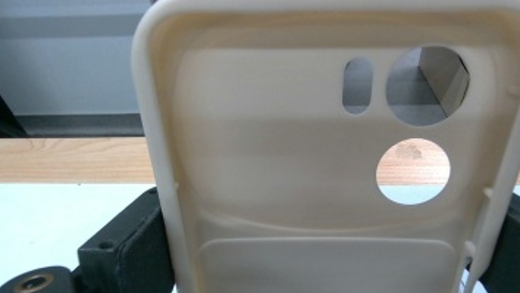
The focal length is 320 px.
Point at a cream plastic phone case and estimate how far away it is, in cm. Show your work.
Location: (335, 184)
Edges: (156, 176), (516, 176)
Size in the image = 516 − 156 = 360 px
True size ≈ 7.5 cm
Depth = focal length × true size ÷ size in the image = 320 × 7.5 ÷ 360 = 6.7 cm
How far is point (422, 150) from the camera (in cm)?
30.5
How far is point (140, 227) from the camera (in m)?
0.065
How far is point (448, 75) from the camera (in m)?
1.391
